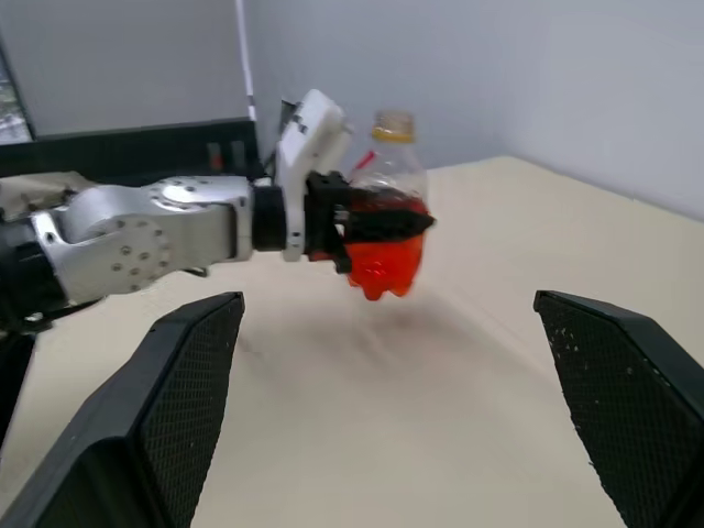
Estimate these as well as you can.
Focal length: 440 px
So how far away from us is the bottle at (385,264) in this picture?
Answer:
13.2in.
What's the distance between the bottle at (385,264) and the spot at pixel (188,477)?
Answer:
10.8in.
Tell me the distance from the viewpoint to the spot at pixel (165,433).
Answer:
2.5in.
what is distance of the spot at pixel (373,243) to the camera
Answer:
12.7in.
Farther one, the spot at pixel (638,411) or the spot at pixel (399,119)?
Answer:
The spot at pixel (399,119).
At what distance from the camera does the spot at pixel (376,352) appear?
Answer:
14.1in.
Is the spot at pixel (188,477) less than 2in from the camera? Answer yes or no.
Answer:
No.
